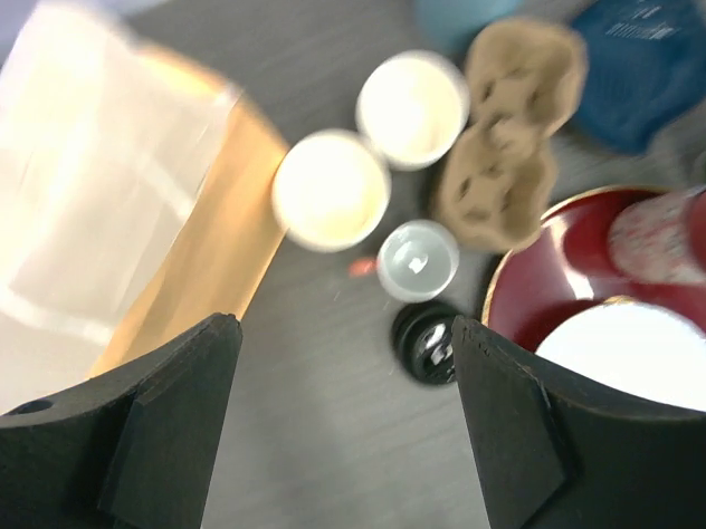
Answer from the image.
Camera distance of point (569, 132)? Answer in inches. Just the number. 18.6
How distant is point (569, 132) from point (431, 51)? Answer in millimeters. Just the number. 173
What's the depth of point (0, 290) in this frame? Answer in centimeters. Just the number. 22.0
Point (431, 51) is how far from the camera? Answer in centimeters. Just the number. 48.2
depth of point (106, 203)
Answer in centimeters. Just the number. 22.6
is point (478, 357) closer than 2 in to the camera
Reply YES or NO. NO
